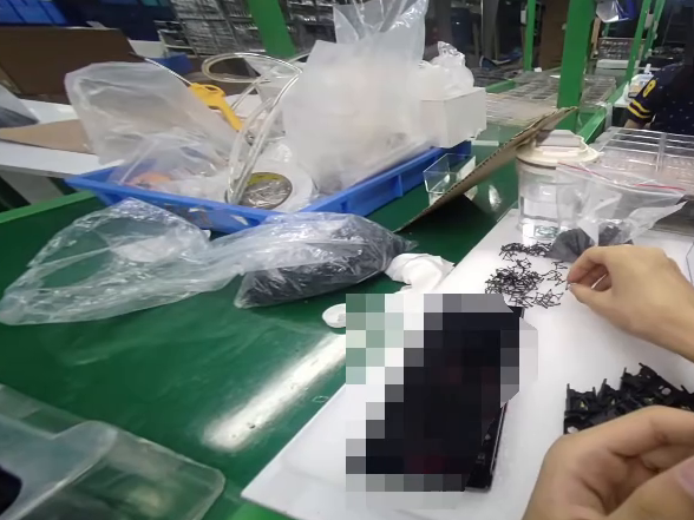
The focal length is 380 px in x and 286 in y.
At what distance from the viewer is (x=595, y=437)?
12.8cm

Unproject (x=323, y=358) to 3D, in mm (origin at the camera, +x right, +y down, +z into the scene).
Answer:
(-15, 107, 349)

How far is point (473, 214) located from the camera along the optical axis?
24.86 inches

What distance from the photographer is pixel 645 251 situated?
0.208m

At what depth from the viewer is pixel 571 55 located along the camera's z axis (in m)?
0.539

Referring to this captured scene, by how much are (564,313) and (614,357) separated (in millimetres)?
65

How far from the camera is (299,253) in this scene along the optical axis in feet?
1.336

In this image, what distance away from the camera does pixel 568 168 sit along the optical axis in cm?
29.1

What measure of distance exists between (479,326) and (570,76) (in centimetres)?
63.1

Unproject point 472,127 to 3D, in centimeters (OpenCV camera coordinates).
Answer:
(22.4, -34.4, 70.1)

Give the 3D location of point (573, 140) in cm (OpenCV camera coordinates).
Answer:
(22.9, -17.4, 35.2)

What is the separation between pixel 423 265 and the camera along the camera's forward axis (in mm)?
411

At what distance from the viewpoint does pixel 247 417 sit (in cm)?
33.0

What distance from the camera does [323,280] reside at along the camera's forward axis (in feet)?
1.339
